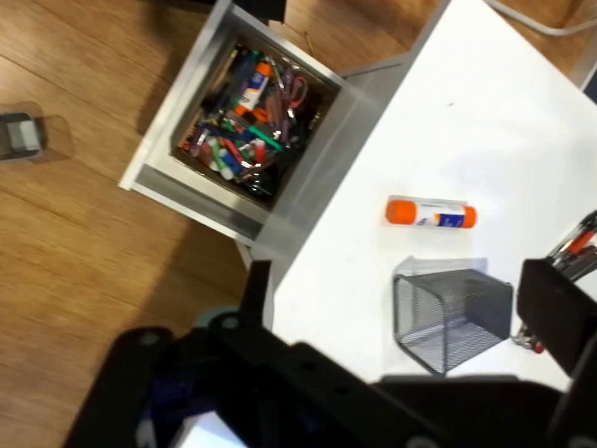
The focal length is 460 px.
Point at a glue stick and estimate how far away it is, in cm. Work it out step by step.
Pixel: (409, 212)
Opposite edges: (386, 209), (475, 218)
Span in pixels = √((475 − 386)² + (218 − 209)²) = 89 px
Real span ≈ 10.4 cm
Distance from the camera = focal length × real span / span in pixels = 460 × 10.4 / 89 = 53.8 cm
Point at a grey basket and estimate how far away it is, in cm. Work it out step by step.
Pixel: (453, 303)
Opposite edges: (395, 323), (511, 320)
Span in pixels = √((511 − 395)² + (323 − 320)²) = 116 px
Real span ≈ 15.1 cm
Distance from the camera = focal length × real span / span in pixels = 460 × 15.1 / 116 = 59.9 cm
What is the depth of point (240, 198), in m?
0.812
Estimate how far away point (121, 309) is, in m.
1.193
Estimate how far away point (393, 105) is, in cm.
50.1
